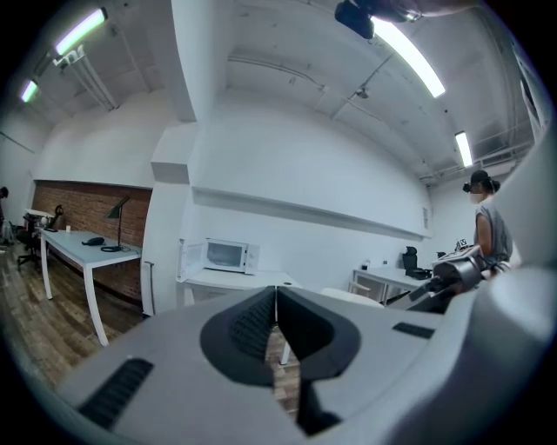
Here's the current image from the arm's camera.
**Question:** What is the depth value of the microwave in centimetres?
**Answer:** 106 centimeters

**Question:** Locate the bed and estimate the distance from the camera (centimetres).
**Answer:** can't see any bed

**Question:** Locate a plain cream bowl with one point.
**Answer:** not found

